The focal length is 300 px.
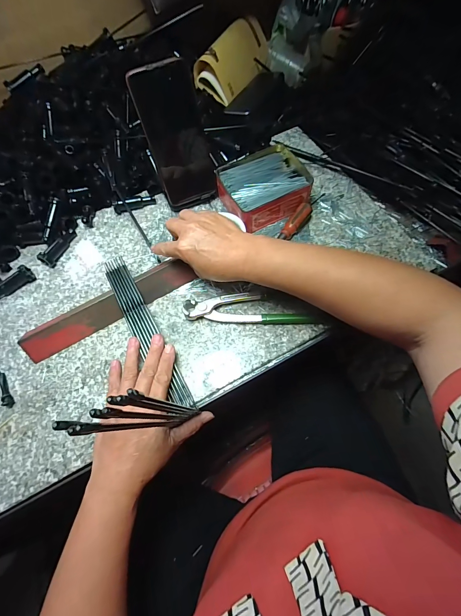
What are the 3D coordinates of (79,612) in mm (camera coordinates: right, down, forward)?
(-128, 258, 250)

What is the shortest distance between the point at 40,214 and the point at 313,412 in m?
0.555

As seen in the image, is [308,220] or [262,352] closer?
[262,352]

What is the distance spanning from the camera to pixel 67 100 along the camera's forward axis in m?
0.461

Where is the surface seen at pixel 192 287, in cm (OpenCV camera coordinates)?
(-5.5, -2.9, 42.3)

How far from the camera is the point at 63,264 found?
45.1cm

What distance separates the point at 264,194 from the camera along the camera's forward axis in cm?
44.4

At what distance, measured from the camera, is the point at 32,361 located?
1.275 feet

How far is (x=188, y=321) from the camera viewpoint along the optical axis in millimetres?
398

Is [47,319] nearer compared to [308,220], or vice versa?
[47,319]

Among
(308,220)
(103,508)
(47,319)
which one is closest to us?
(103,508)

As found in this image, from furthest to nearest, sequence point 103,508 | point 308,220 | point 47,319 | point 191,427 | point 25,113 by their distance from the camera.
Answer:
point 25,113
point 308,220
point 47,319
point 191,427
point 103,508

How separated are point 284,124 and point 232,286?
0.347m

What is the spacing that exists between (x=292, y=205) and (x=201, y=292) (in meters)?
0.190

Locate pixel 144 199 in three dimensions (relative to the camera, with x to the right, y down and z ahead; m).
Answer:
(-0.142, -0.178, 0.485)

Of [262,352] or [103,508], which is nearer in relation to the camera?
[103,508]

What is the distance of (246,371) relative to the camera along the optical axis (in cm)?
36.5

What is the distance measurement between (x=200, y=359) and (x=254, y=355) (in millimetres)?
69

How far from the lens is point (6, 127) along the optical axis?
1.657ft

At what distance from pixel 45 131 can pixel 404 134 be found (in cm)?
57.5

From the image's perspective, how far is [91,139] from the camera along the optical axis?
480 mm

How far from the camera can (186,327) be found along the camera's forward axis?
1.296 feet

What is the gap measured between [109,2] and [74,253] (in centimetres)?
41.9
